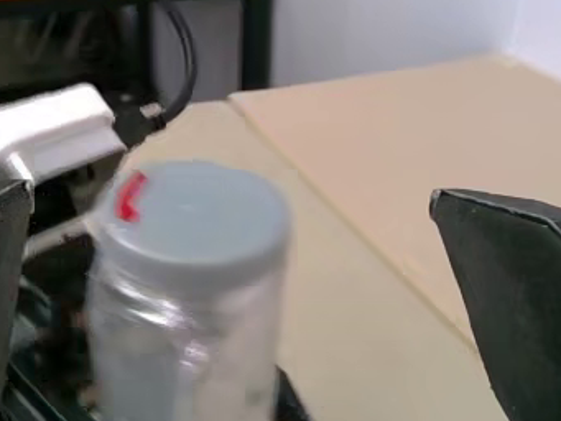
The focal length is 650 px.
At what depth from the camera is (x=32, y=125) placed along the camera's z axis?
0.610 ft

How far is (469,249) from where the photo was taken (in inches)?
3.88

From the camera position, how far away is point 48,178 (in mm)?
195

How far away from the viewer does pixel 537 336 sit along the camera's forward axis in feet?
0.273

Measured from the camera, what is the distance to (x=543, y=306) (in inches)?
3.22

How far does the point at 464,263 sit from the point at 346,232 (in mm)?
421

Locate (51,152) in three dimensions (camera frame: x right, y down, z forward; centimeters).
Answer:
(-7.0, -1.8, 19.0)

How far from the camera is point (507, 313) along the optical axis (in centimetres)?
8.9

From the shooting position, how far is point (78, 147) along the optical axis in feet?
0.644

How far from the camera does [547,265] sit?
0.081 metres

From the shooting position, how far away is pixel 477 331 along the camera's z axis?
3.85 inches

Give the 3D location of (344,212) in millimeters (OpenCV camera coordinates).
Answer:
(50, 1, 533)

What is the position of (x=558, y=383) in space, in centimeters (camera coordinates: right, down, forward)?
(3.1, 1.9, 8.0)
